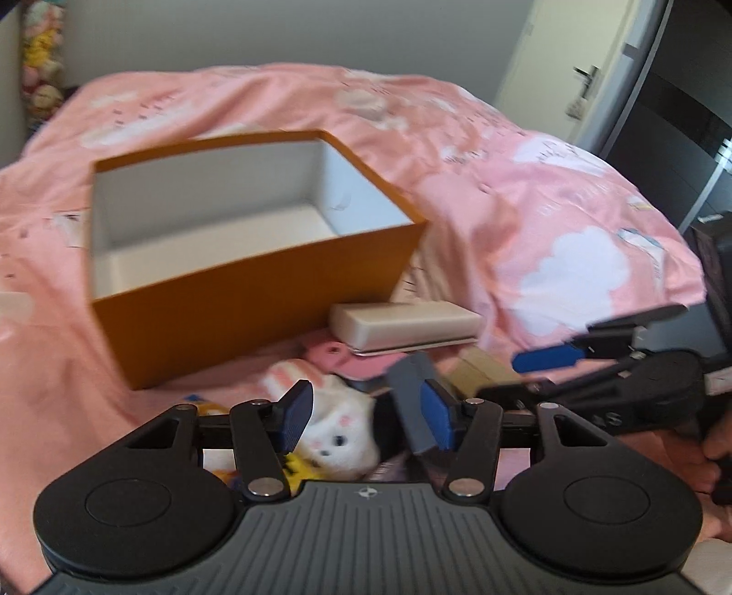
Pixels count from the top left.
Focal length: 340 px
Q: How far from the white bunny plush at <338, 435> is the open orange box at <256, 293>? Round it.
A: 5 in
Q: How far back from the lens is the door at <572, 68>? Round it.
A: 60 in
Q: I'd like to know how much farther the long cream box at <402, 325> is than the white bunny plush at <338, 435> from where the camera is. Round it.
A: 3 in
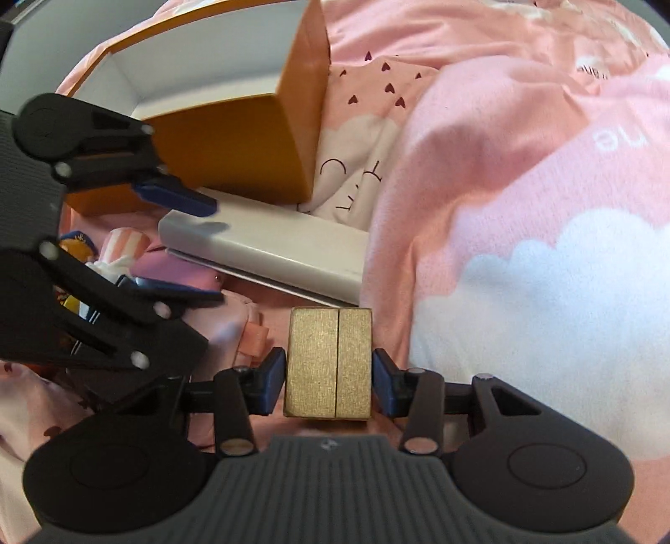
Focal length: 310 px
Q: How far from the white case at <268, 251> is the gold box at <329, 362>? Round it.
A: 3 in
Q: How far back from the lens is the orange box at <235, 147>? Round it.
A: 8 in
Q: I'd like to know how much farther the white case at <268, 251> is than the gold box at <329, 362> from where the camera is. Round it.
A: 2 in
